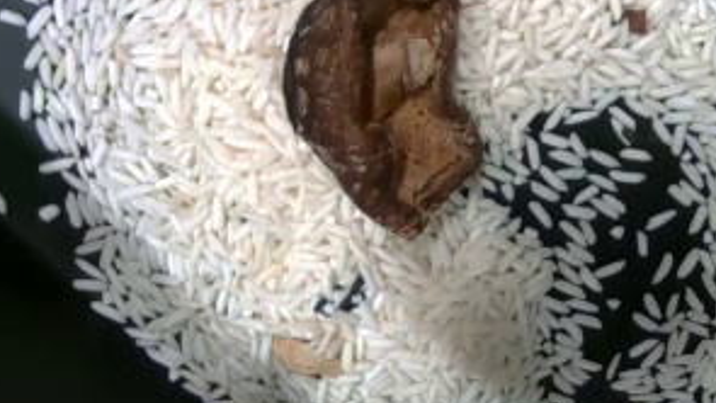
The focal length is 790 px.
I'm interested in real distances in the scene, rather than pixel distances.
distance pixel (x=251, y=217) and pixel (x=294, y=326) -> About 0.9 inches.
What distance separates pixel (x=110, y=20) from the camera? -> About 6.0 inches.
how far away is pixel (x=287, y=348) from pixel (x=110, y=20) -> About 2.8 inches.
